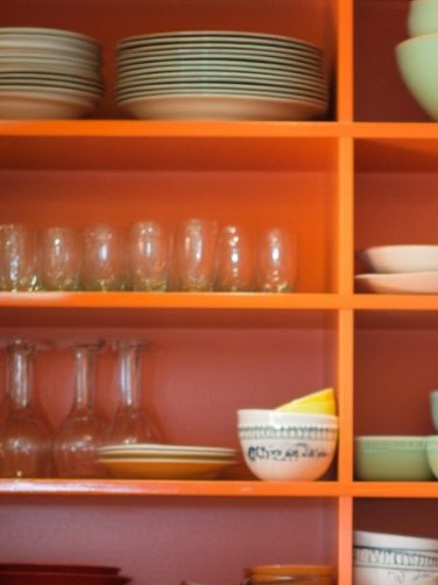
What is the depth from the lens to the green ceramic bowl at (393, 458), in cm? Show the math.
Edge pixels: (354, 459), (427, 459)
Real size across the view ≈ 13.0 cm
Size in pixels = 427 - 354 = 73 px
Focal length ≈ 1770 px
Distance from the camera = focal length × real size / size in pixels = 1770 × 13.0 / 73 = 315.2 cm
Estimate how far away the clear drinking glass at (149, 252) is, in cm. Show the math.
Edge pixels: (150, 220), (149, 292)
Real size across the view ≈ 12.4 cm
Size in pixels = √((150 - 149)² + (292 - 220)²) = 72 px
Distance from the camera = focal length × real size / size in pixels = 1770 × 12.4 / 72 = 304.8 cm
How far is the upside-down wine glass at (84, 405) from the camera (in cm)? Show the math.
Edge pixels: (95, 344), (71, 478)
Real size across the view ≈ 24.2 cm
Size in pixels = √((95 - 71)² + (478 - 344)²) = 136 px
Distance from the camera = focal length × real size / size in pixels = 1770 × 24.2 / 136 = 315.0 cm
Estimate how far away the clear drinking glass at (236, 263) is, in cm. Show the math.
Edge pixels: (234, 225), (234, 293)
Real size across the view ≈ 11.9 cm
Size in pixels = 293 - 225 = 68 px
Distance from the camera = focal length × real size / size in pixels = 1770 × 11.9 / 68 = 309.8 cm
